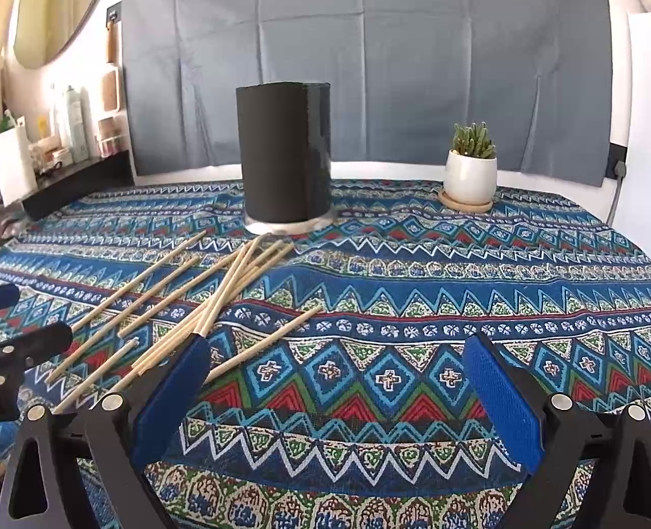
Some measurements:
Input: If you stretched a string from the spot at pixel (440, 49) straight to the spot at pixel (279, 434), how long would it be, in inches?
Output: approx 24.7 inches
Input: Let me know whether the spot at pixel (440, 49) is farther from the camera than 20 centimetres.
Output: Yes
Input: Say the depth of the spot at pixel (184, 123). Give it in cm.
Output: About 60.6 centimetres.
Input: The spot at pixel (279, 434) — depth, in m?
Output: Depth: 0.140 metres.
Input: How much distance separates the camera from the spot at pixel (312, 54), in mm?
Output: Roughly 502 millimetres.
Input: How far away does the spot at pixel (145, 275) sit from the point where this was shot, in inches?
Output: Depth: 10.5 inches.
